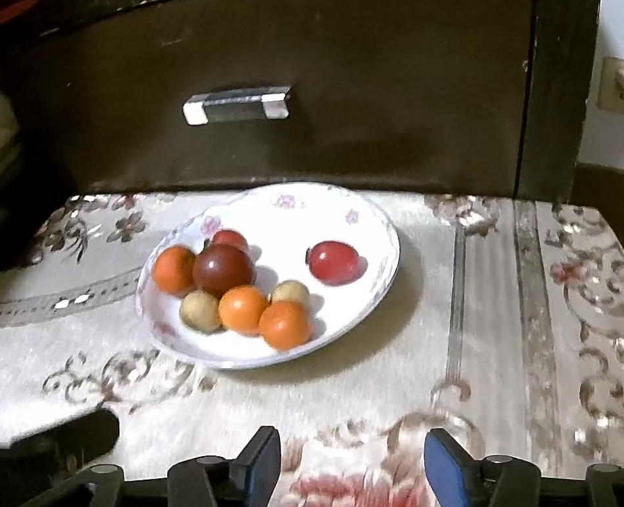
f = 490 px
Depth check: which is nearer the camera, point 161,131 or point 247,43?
point 247,43
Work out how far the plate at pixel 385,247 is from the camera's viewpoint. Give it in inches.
12.4in
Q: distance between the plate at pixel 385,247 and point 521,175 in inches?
5.6in
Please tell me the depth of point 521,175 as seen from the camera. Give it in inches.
14.2in
